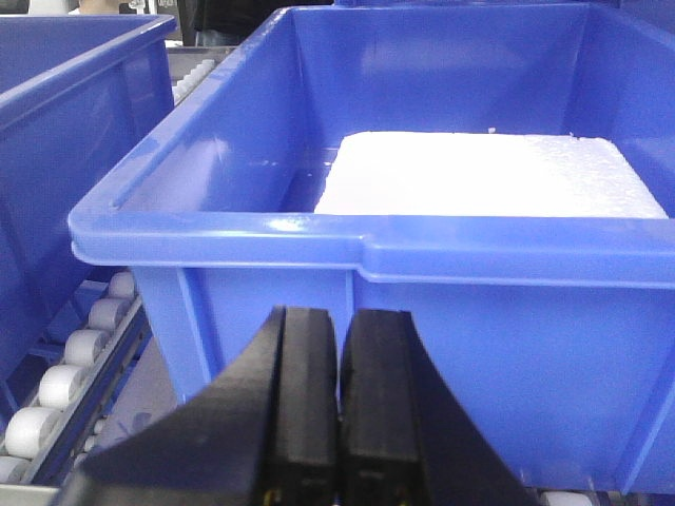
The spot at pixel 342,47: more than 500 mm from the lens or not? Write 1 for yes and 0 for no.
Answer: 1
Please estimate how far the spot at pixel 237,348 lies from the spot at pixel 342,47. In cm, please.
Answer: Approx. 46.5 cm
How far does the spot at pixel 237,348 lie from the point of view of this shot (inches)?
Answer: Approx. 9.4 in
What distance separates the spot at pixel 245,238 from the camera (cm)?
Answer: Approx. 18.4 cm
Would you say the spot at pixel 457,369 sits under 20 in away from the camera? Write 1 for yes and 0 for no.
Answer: 1
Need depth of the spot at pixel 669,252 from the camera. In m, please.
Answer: Approx. 0.167 m
